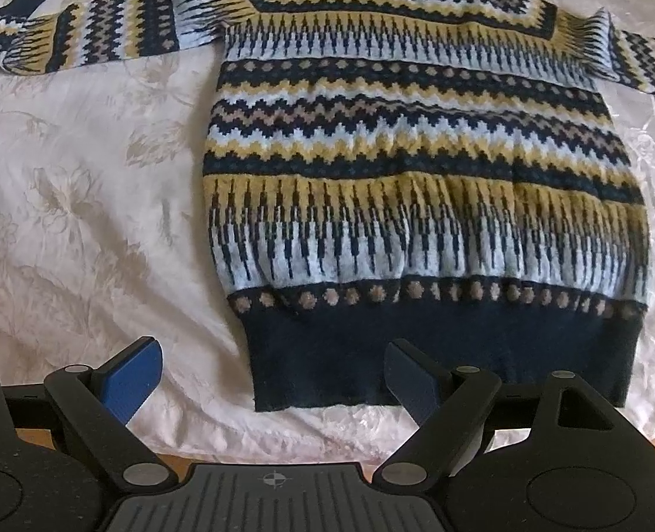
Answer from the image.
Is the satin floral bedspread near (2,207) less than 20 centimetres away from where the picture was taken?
No

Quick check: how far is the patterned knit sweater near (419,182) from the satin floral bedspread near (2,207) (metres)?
0.341 metres

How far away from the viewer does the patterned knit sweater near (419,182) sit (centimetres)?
32.4 centimetres

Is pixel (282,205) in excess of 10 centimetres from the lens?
Yes

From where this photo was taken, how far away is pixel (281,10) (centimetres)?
40.6 centimetres

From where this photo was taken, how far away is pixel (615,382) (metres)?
0.278 metres

